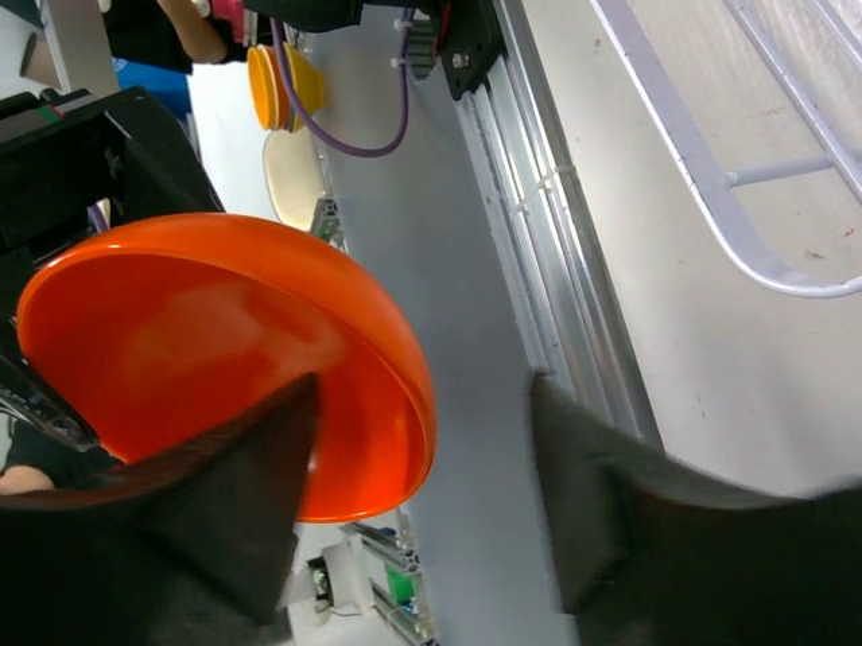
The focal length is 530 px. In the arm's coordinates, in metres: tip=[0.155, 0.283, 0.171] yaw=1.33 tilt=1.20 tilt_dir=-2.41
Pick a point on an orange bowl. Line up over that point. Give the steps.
Orange bowl: pixel (175, 319)
Spot straight below the gripper: (790, 312)
Error right in the image ~ -0.039 m
Error up in the image ~ 0.016 m
Image right, in the arm's axes = (cos(yaw), sin(yaw)) = (cos(1.33), sin(1.33)) = (0.238, 0.971)
Image up, in the arm's axes = (-sin(yaw), cos(yaw)) = (-0.971, 0.238)
Move = error right * image right + error up * image up = -0.039 * (0.238, 0.971) + 0.016 * (-0.971, 0.238) = (-0.025, -0.034) m
Goal = tip + move = (0.155, 0.283) + (-0.025, -0.034) = (0.130, 0.249) m
Length of the move = sqrt((-0.025)**2 + (-0.034)**2) = 0.042 m
Lined up to begin with (within 0.02 m)? 0.042 >= 0.02, so no
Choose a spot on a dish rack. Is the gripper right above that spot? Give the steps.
Dish rack: pixel (714, 185)
Spot straight below the gripper: (790, 312)
Error right in the image ~ 0.046 m (as if seen from straight overhead; perspective puts the point's pixel left of the landing spot)
Error up in the image ~ 0.057 m
Image right, in the arm's axes = (cos(yaw), sin(yaw)) = (cos(1.33), sin(1.33)) = (0.238, 0.971)
Image up, in the arm's axes = (-sin(yaw), cos(yaw)) = (-0.971, 0.238)
Move = error right * image right + error up * image up = 0.046 * (0.238, 0.971) + 0.057 * (-0.971, 0.238) = (-0.044, 0.058) m
Goal = tip + move = (0.155, 0.283) + (-0.044, 0.058) = (0.111, 0.341) m
Length of the move = sqrt((-0.044)**2 + 0.058**2) = 0.073 m
Lined up (within 0.02 m)? 0.073 >= 0.02, so no
